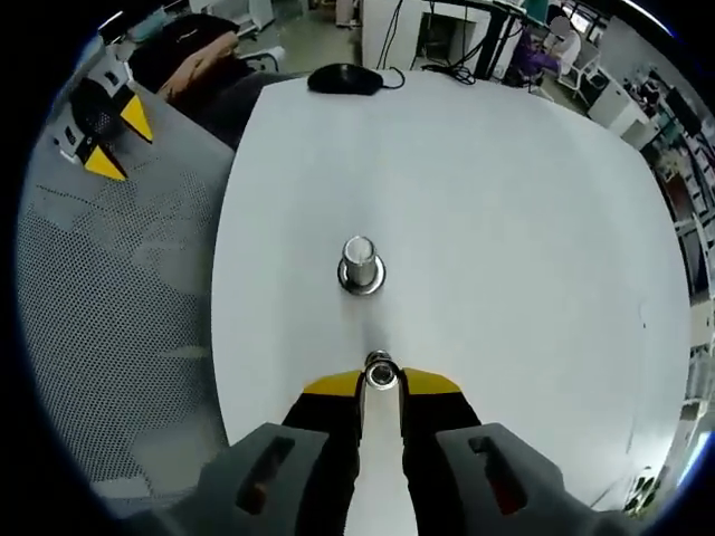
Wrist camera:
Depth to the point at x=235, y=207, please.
21.6 cm.
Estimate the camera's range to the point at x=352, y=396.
7.8 cm.
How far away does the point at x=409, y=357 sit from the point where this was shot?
17.7 cm.
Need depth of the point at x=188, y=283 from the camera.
19.0 cm.
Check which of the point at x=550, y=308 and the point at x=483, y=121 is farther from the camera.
The point at x=483, y=121.
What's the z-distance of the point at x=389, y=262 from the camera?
19.9 cm.
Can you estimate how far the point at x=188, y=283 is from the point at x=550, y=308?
37.3 cm.
